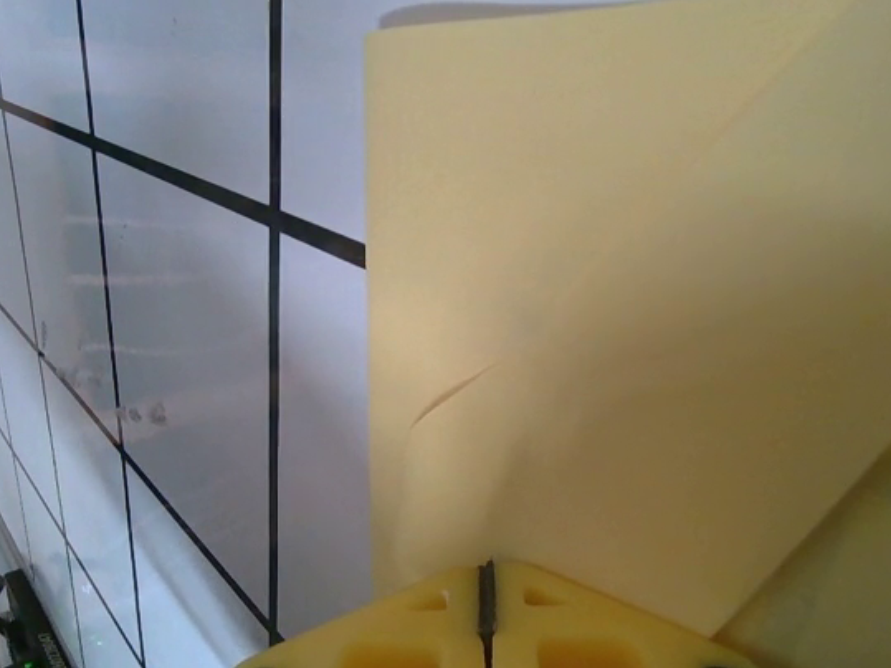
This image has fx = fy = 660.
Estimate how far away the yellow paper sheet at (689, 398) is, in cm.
6.9
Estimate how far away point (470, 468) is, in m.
0.09
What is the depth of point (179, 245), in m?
0.15
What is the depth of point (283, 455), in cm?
13.6
